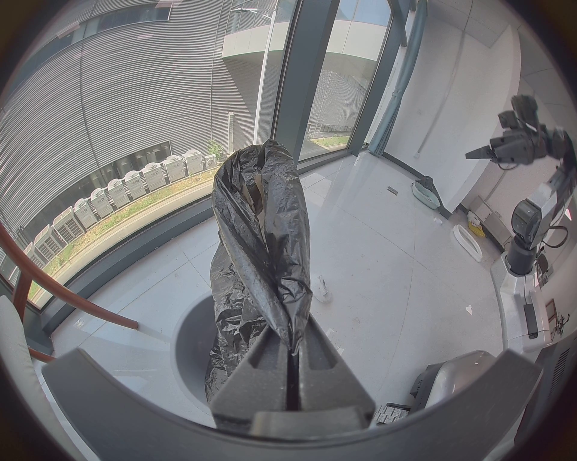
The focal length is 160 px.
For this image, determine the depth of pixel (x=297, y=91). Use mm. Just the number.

566

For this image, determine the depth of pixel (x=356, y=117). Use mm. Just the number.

1519

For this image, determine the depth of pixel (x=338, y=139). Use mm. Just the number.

1486

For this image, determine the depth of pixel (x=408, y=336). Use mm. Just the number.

447

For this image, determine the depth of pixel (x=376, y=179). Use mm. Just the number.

1456

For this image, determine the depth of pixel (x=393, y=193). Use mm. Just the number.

1315

